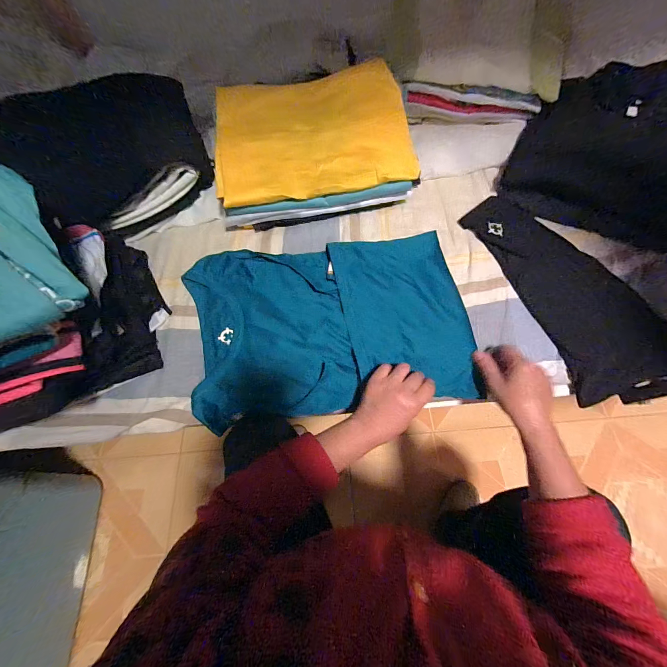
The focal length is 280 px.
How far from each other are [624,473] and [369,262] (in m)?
0.891

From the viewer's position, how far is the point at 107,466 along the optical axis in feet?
2.705

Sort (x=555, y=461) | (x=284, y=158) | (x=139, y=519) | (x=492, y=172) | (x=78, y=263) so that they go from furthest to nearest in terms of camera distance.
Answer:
(x=139, y=519)
(x=492, y=172)
(x=284, y=158)
(x=78, y=263)
(x=555, y=461)

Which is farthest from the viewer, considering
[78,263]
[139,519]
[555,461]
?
[139,519]

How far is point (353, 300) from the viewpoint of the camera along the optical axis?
475 millimetres

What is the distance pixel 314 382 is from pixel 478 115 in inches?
25.43

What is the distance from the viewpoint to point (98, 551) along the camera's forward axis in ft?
2.425

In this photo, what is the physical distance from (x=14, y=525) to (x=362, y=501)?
74.9cm

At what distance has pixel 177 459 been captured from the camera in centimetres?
84.3

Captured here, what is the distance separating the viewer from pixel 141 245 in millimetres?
543

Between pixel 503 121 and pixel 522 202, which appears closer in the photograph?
pixel 522 202

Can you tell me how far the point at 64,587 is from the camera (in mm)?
658

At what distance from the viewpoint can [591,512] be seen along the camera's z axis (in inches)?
12.42

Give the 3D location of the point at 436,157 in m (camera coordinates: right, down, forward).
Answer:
(0.218, -0.372, 0.604)

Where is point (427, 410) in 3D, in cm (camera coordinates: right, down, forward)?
(27.4, 22.6, 83.5)

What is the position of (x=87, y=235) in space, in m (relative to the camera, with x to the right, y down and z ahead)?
(-0.364, -0.144, 0.421)

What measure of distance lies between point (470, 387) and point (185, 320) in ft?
1.541

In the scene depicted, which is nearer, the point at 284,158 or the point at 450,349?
the point at 450,349

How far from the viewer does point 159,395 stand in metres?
0.450

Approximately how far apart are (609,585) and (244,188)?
0.689 m

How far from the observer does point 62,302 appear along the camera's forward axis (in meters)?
0.283

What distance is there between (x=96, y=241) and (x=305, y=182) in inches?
13.64

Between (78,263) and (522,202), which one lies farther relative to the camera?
(522,202)
